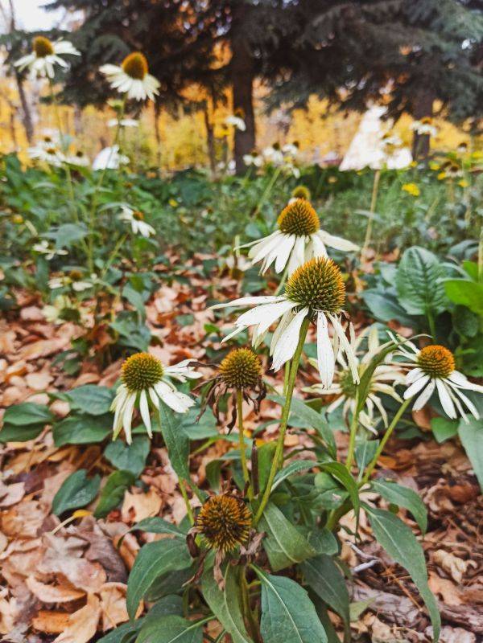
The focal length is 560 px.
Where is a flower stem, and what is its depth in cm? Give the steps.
Pixel: (282, 419)
Edges: (255, 524), (307, 317)
Apparent size = sqrt((307 - 255)^2 + (524 - 317)^2) = 213 px
True size: about 13.1 cm
Depth = focal length * true size / apparent size = 560 * 13.1 / 213 = 34.4 cm
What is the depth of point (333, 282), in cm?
32.8
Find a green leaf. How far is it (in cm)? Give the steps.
Pixel: (405, 556)
Edges: (366, 505), (439, 636)
Apparent size = sqrt((439 - 366)^2 + (636 - 505)^2) = 150 px
True size: about 10.4 cm
Depth = focal length * true size / apparent size = 560 * 10.4 / 150 = 38.8 cm
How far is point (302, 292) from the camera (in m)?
0.331
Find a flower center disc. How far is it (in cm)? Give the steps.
Pixel: (317, 286)
Edges: (290, 278), (344, 294)
Apparent size = sqrt((344 - 290)^2 + (294 - 278)^2) = 56 px
True size: about 3.4 cm
Depth = focal length * true size / apparent size = 560 * 3.4 / 56 = 34.0 cm
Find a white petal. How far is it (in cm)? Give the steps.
Pixel: (324, 352)
Edges: (321, 313), (327, 387)
Apparent size = sqrt((327 - 321)^2 + (387 - 313)^2) = 74 px
True size: about 4.1 cm
Depth = focal length * true size / apparent size = 560 * 4.1 / 74 = 31.0 cm
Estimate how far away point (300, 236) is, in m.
0.462
